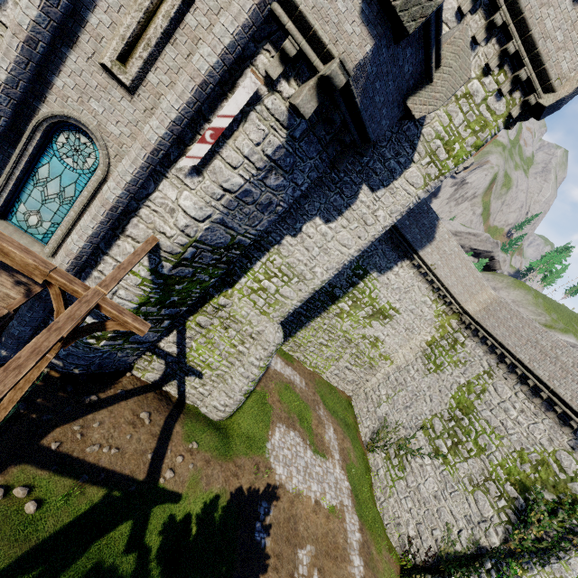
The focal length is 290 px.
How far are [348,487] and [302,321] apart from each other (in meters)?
11.8

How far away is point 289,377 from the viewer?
2206 centimetres

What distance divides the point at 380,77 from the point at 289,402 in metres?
18.6

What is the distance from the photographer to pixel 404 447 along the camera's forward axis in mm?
22000

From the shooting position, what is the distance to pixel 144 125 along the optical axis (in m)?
7.29

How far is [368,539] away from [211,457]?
37.4ft

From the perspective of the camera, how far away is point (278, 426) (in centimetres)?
1792

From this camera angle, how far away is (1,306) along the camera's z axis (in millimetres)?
6367

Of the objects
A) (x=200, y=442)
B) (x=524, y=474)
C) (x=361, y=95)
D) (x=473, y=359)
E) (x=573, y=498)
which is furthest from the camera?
(x=473, y=359)

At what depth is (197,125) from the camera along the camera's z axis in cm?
740

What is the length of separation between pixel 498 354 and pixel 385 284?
9327mm

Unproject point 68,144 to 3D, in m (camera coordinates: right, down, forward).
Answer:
(-5.78, -3.77, 7.56)

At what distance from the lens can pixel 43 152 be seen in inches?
299

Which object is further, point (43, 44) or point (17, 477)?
point (17, 477)

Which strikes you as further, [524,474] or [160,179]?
[524,474]

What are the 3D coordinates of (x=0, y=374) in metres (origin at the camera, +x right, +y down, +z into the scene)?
(-3.71, 1.10, 3.72)

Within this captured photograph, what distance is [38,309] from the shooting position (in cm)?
898

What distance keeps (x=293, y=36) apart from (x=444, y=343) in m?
25.1

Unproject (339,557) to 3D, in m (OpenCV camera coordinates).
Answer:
(2.59, 13.87, 14.92)

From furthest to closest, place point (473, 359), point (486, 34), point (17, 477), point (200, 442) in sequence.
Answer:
point (473, 359), point (200, 442), point (486, 34), point (17, 477)

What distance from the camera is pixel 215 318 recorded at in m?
13.6

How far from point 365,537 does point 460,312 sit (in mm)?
18117

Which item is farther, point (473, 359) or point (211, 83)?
point (473, 359)
